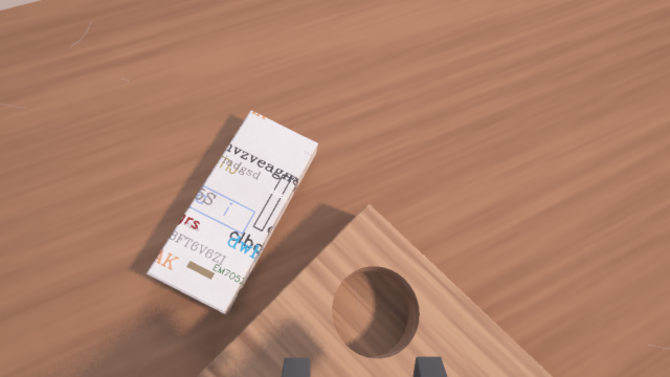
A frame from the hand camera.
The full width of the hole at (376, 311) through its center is 3.3 centimeters.
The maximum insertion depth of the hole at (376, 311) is 1.7 centimeters.
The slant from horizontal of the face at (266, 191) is 0°.
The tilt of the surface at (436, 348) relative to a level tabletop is 0°.
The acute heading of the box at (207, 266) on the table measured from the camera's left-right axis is 64°.
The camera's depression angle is 70°.
